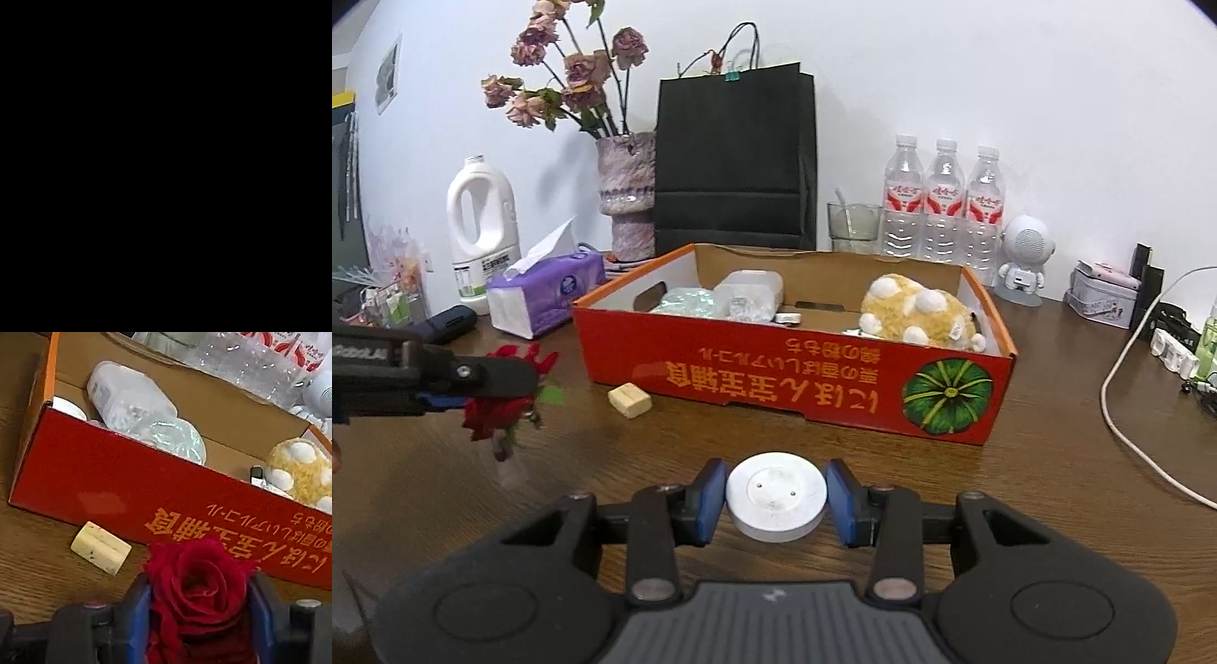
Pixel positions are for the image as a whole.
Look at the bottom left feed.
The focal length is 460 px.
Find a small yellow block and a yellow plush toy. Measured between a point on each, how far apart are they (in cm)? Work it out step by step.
Small yellow block: at (101, 546), depth ≈ 25.5 cm
Yellow plush toy: at (319, 482), depth ≈ 39.9 cm
Difference in the image plane ≈ 16.5 cm
Depth difference = 39.9 - 25.5 = 14.4 cm
Total distance = sqrt(difference in the image plane^2 + depth difference^2) = sqrt(16.5^2 + 14.4^2) = 21.9 cm
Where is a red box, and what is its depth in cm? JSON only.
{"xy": [144, 491], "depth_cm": 26.7}
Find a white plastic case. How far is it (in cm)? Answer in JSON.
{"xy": [129, 399], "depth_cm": 38.4}
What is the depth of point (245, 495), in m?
0.29
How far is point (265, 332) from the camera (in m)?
0.65
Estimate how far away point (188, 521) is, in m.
0.29
